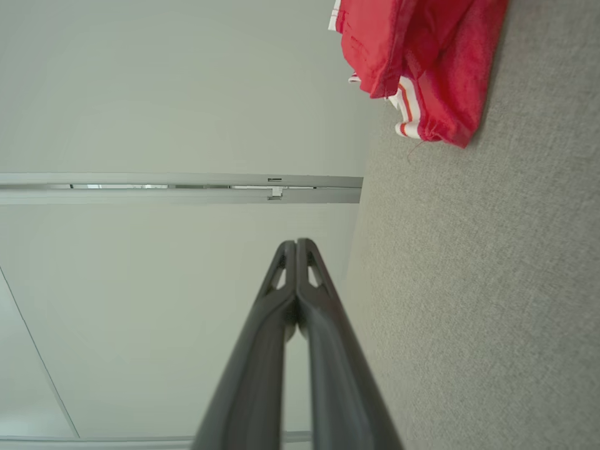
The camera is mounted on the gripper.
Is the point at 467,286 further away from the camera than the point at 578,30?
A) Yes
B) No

A

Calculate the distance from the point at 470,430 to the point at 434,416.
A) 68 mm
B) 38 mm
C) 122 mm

B

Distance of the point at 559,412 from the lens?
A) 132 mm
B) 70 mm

A

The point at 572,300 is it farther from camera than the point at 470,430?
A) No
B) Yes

A

